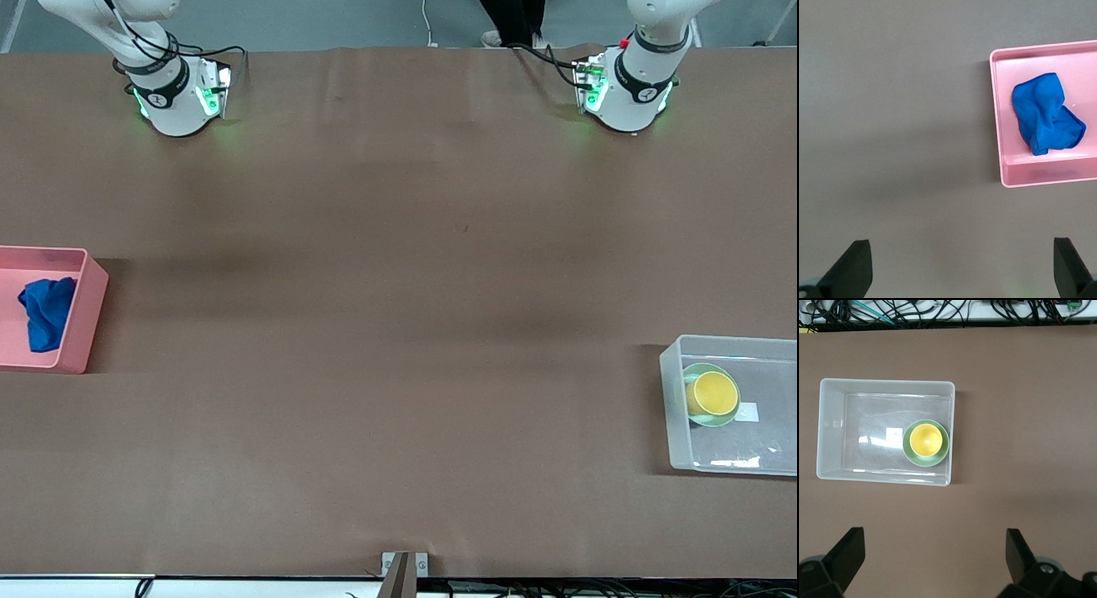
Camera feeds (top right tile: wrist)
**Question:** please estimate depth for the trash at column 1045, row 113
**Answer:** 555 millimetres

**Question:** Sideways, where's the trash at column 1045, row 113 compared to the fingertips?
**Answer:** right 126 millimetres

